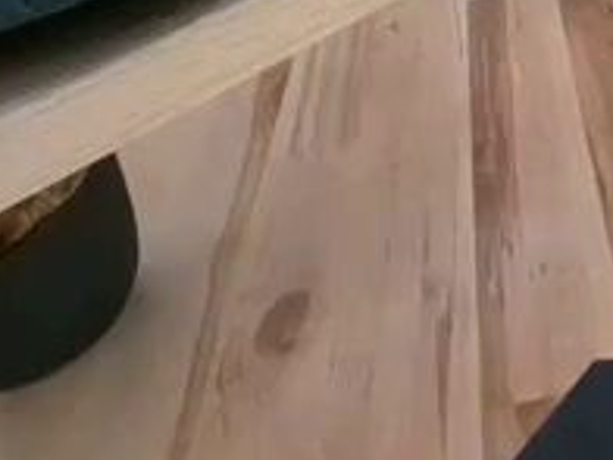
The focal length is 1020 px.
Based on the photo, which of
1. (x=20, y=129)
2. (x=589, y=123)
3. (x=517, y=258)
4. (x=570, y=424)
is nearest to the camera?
(x=570, y=424)

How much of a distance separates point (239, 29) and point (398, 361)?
16.4cm

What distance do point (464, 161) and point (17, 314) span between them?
0.160 m

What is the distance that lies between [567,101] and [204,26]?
0.840 ft

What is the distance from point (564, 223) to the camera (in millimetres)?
329

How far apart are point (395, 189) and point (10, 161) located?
0.237 metres

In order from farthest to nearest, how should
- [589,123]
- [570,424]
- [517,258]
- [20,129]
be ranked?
[589,123] → [517,258] → [20,129] → [570,424]

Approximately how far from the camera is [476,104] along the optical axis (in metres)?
0.409

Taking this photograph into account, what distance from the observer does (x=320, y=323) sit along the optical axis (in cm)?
33.4

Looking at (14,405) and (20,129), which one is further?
(14,405)

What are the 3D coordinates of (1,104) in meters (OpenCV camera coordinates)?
(-0.042, -0.018, 0.157)

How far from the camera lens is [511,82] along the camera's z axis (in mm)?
414

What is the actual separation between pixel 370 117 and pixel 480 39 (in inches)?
2.67

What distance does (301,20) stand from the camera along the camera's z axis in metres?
0.167

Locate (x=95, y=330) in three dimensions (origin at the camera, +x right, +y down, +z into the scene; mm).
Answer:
(-68, 34, 368)

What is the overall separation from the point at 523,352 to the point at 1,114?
0.585ft

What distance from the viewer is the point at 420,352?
307 mm

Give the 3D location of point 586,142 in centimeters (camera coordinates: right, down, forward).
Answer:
(10.3, -3.2, 36.3)

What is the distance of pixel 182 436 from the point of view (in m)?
0.316

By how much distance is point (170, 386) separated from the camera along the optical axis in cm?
33.7

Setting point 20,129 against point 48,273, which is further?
point 48,273

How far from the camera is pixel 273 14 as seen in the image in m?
0.165
